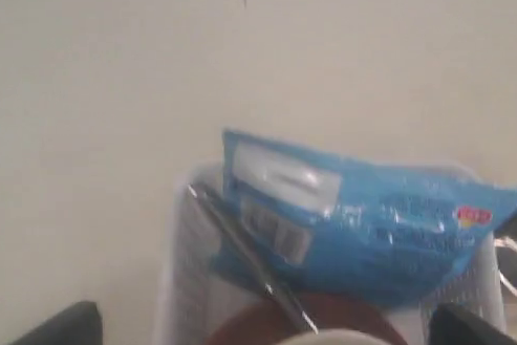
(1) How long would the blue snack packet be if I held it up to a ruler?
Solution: 0.110 m
